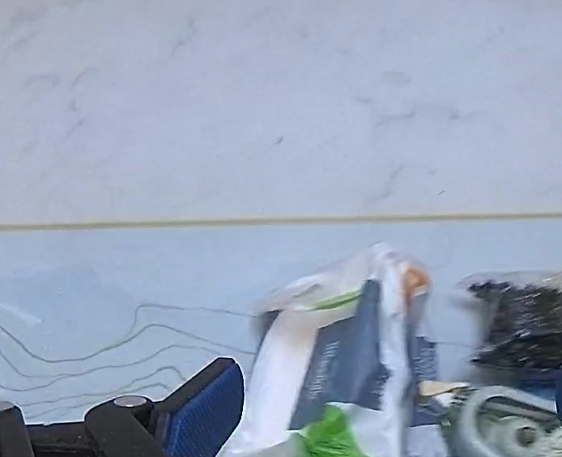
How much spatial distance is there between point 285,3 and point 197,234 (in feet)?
0.83

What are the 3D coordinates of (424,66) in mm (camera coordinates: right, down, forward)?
(100, -117, 415)

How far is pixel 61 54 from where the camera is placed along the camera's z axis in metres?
0.41

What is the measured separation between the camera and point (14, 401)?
0.23 m

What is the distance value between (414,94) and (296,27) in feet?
0.37

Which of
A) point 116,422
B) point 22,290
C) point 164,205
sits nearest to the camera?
point 116,422

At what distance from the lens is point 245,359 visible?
25.4 centimetres

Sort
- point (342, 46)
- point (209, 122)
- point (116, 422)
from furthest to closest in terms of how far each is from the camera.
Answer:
point (342, 46), point (209, 122), point (116, 422)

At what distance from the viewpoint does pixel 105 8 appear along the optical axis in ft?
1.51

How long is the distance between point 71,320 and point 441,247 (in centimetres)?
18.4

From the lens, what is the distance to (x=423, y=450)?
0.22 meters

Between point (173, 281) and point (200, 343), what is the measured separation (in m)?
0.04

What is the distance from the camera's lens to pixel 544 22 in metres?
0.48

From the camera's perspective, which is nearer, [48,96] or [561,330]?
[561,330]

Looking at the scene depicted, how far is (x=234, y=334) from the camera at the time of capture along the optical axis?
0.863 ft

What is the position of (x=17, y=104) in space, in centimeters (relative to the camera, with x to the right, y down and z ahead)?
(-17.9, -7.9, 37.3)

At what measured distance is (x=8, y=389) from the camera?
0.784 feet

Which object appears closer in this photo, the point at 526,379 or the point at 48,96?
the point at 526,379

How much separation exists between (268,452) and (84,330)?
0.12 metres

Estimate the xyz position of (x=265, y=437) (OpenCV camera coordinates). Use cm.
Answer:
(-0.7, 6.7, 19.0)

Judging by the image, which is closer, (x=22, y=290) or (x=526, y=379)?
(x=526, y=379)

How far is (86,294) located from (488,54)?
33.7 cm

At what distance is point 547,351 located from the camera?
0.766ft
